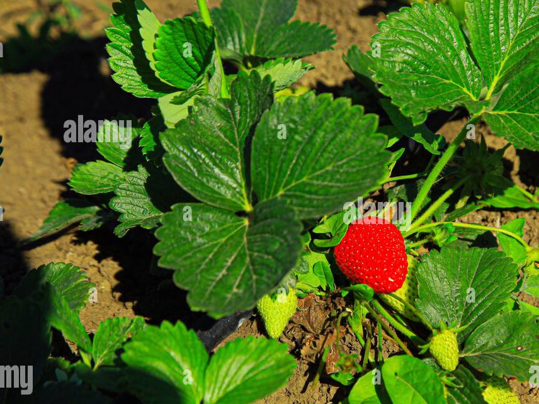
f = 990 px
Find the true width of the ripe red strawberry at (373, 255).
Options: 2.8 inches | 0.3 inches | 1.3 inches | 0.6 inches
Answer: 1.3 inches
Estimate the camera's range to the unripe green strawberry at (405, 292).
Options: 16.4 inches | 11.2 inches
Answer: 16.4 inches
Report the point-to-point distance between the green strawberry leaf at (227, 252) and the unripe green strawberry at (405, 292).
Options: 7.6 inches | 1.8 inches | 0.9 inches | 3.7 inches
Answer: 3.7 inches
